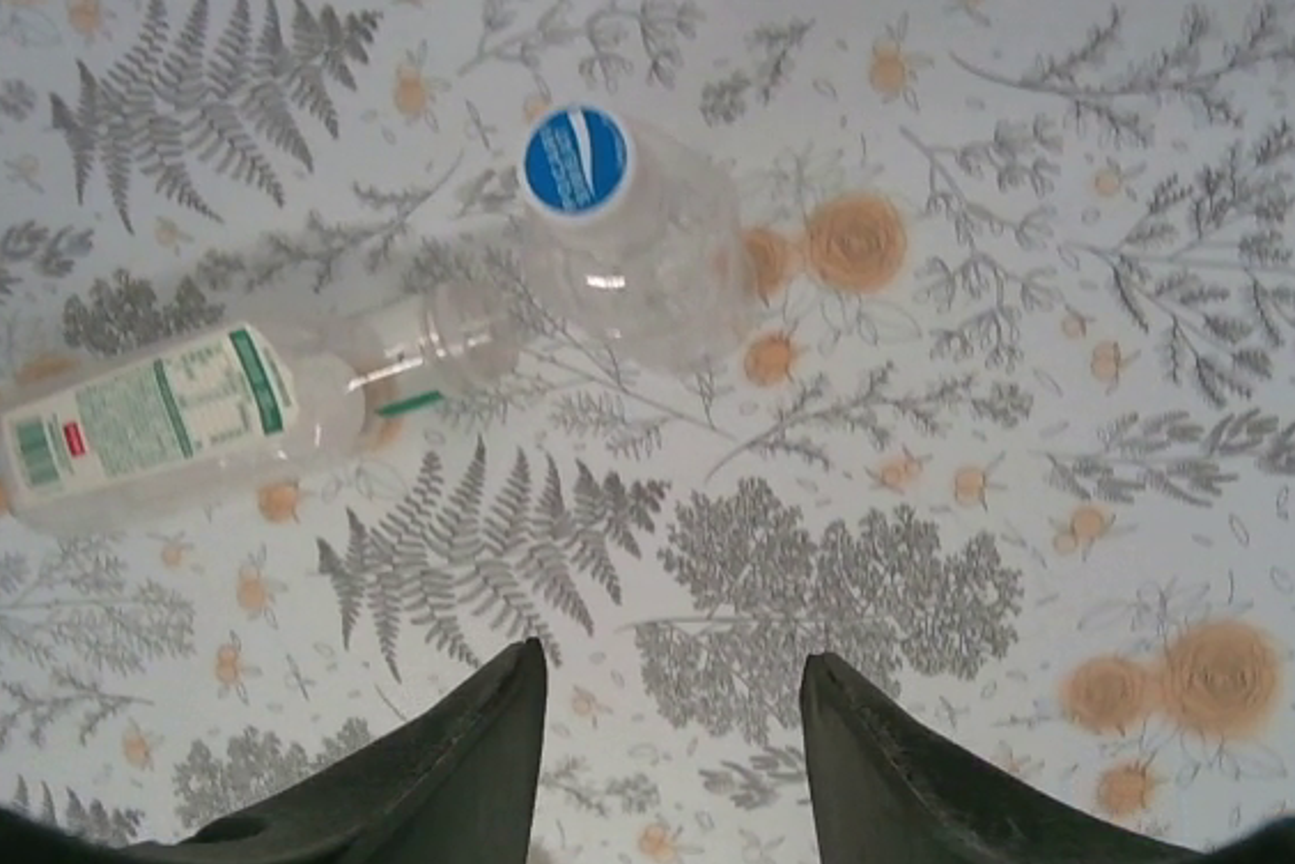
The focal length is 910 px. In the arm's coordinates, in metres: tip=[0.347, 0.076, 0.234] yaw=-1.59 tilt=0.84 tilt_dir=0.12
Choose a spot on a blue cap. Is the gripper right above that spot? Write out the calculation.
Blue cap: at (577, 155)
Where the gripper would land: (760, 575)
Error right in the picture ≈ -0.033 m
Error up in the picture ≈ 0.107 m
Picture right, in the arm's axes = (cos(yaw), sin(yaw)) = (cos(-1.59), sin(-1.59)) = (-0.019, -1.000)
Picture up, in the arm's axes = (-sin(yaw), cos(yaw)) = (1.000, -0.019)
Move = error right × picture right + error up × picture up = -0.033 × (-0.019, -1.000) + 0.107 × (1.000, -0.019) = (0.108, 0.031) m
New position = tip + move = (0.347, 0.076) + (0.108, 0.031) = (0.455, 0.107) m
Distance to move = √(0.108² + 0.031²) = 0.112 m
Lined up (within 0.02 m)? 0.112 ≥ 0.02, so no
